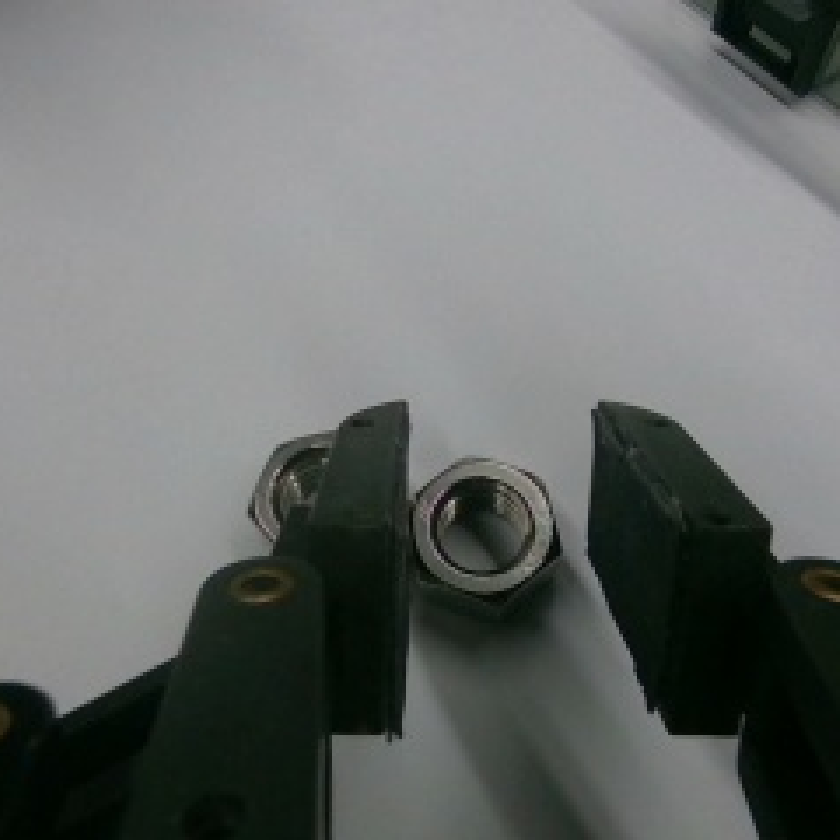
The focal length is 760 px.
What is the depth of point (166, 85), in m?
0.182
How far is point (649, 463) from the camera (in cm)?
8.3
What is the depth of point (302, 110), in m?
0.175
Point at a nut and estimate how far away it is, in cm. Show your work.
Location: (481, 488)
Endpoints: (486, 460), (486, 614)
Size in pixels = 614 - 460 = 154 px
True size ≈ 1.9 cm
Distance = focal length × true size / size in pixels = 760 × 1.9 / 154 = 9.4 cm
